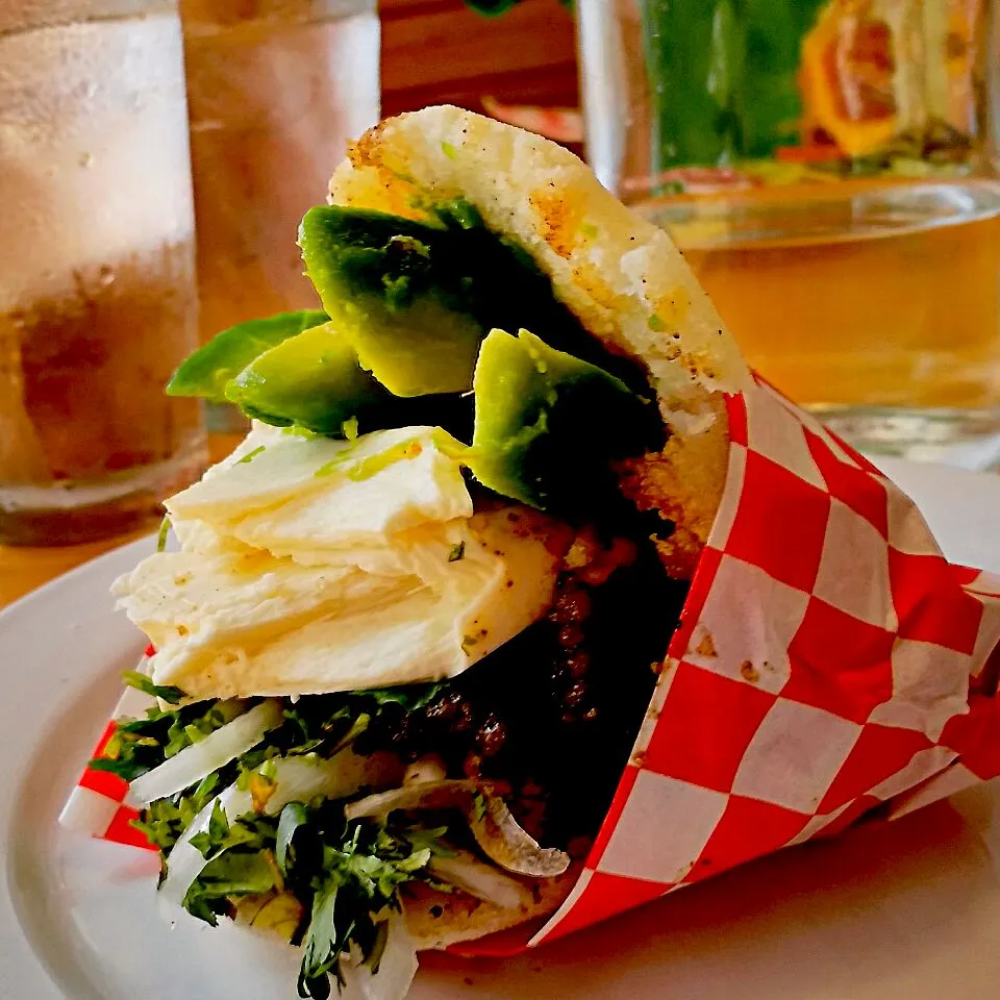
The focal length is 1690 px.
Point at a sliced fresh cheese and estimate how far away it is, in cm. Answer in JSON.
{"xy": [336, 571], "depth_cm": 20.7}
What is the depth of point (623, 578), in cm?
20.8
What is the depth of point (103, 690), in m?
0.267
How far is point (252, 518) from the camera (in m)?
0.211
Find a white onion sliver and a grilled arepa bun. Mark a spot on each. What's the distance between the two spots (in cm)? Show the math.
White onion sliver: at (284, 793), depth ≈ 20.4 cm
Grilled arepa bun: at (610, 306), depth ≈ 19.6 cm
Gap across the image ≈ 7.0 cm
Depth gap = 20.4 - 19.6 = 0.8 cm
Straight-line distance = sqrt(gap across the image^2 + depth gap^2) = sqrt(7.0^2 + 0.8^2) = 7.0 cm
